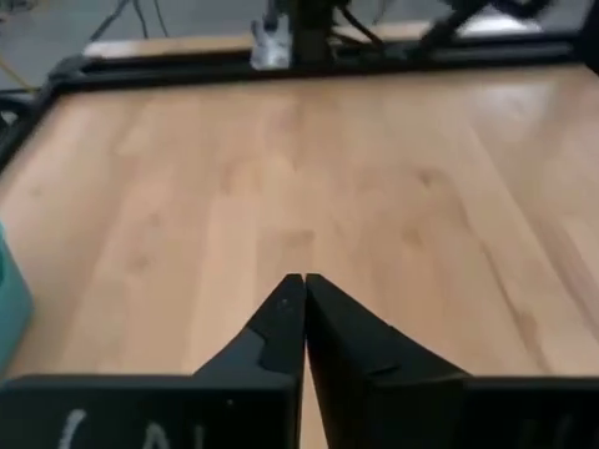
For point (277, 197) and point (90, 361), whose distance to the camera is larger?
Point (277, 197)
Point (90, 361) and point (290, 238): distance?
About 18.3cm
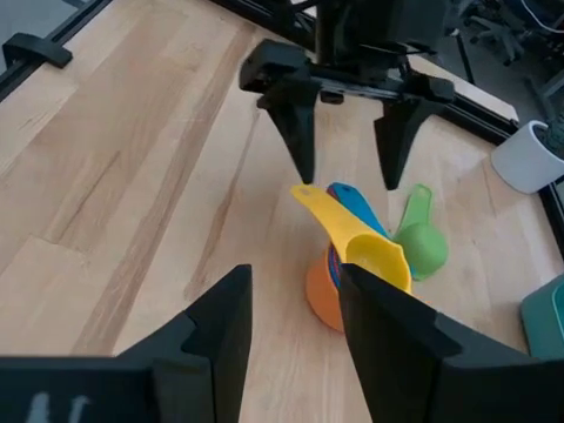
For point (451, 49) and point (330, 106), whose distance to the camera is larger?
Point (451, 49)
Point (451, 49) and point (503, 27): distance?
About 84.0cm
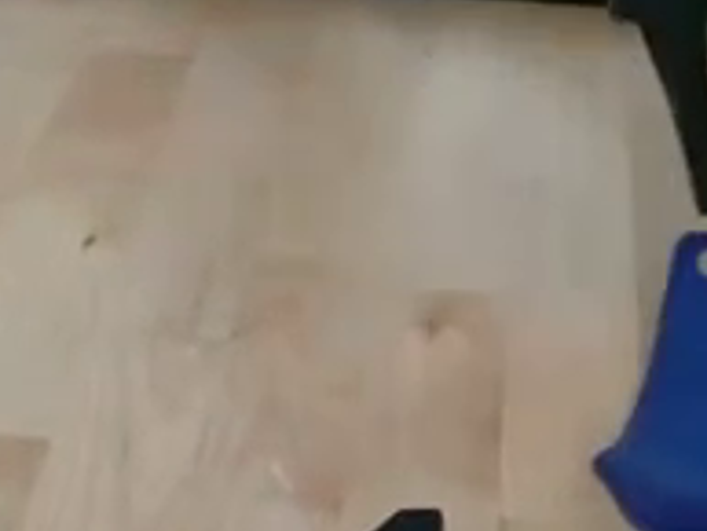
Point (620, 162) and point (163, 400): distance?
About 20.7cm
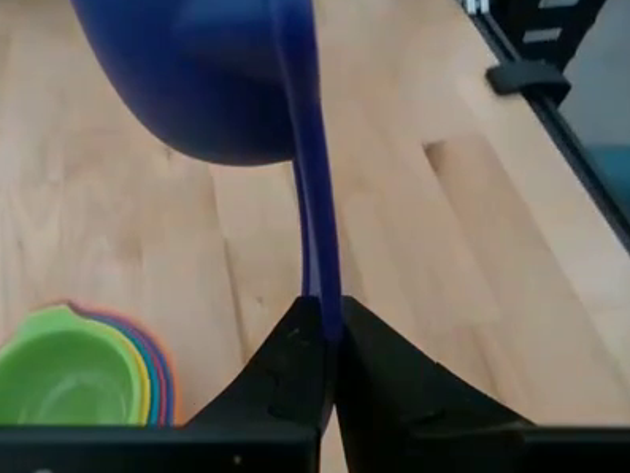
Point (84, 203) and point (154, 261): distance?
About 6.2cm
